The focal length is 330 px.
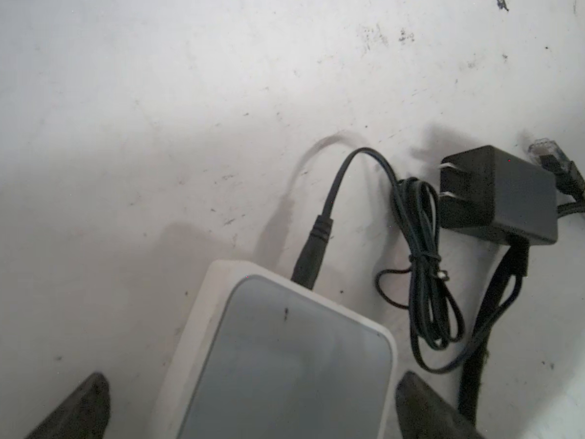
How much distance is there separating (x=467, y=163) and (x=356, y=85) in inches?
2.43

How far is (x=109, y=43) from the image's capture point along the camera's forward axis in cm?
10.0

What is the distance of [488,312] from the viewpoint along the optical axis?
0.18m

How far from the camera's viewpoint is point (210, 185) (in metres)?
0.12

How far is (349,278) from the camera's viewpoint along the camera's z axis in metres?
0.14

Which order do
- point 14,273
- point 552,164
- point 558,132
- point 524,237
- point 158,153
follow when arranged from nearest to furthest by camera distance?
point 14,273, point 158,153, point 524,237, point 552,164, point 558,132

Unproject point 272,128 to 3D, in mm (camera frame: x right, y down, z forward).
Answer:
(-9, -34, 129)

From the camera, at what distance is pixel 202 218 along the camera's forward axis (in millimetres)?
113

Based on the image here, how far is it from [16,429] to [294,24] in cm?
16.2

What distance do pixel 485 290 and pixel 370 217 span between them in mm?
82

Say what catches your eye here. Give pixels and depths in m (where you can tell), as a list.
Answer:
- black power lead (321,218): 0.132 m
- black adapter (498,195): 0.155 m
- switch (270,395)

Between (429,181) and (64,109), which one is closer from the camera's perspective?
(64,109)

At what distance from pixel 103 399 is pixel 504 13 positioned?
286 mm

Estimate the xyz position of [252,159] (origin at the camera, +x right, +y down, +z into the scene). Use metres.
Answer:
(-0.016, -0.022, 0.124)

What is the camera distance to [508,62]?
219 millimetres

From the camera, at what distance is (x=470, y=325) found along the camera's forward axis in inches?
7.06

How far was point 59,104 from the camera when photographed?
3.62 inches

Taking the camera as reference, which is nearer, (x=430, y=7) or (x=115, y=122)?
(x=115, y=122)
